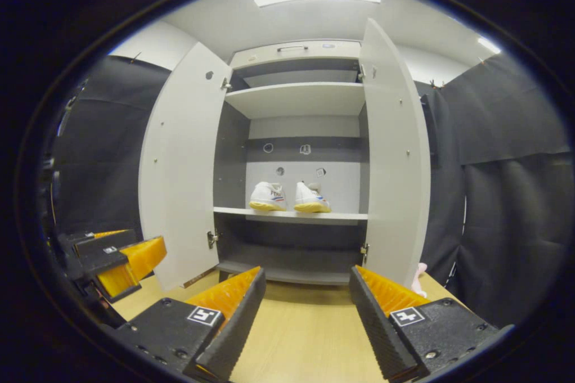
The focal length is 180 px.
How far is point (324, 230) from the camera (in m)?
0.72
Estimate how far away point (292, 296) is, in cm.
52.7
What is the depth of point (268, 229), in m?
0.75
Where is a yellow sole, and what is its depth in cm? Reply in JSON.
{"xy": [263, 206], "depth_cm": 46.2}
